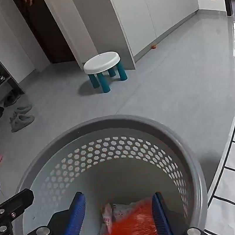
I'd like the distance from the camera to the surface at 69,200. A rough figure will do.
314 mm.
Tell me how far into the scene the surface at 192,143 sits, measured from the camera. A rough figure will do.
747 mm.
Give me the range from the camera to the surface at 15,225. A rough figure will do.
189 mm.
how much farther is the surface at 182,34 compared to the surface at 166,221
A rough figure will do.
1647 mm.
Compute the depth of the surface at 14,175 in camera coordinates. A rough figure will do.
975 mm.
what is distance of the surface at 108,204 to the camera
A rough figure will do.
380 mm.
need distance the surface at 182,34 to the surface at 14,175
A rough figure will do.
1993 mm.
